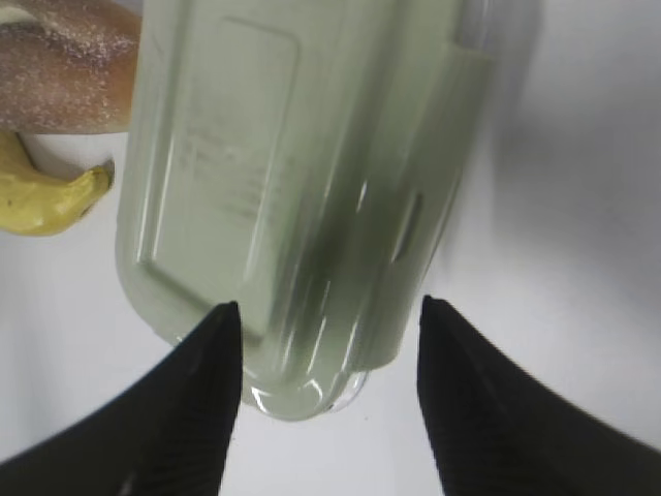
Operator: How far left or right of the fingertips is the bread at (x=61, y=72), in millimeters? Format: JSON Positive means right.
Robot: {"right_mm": -105}
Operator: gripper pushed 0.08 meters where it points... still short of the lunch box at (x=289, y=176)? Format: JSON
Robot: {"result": false}
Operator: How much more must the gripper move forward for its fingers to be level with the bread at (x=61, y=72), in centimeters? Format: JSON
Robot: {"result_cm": 11.6}
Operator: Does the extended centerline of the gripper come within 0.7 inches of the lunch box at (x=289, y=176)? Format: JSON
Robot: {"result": false}
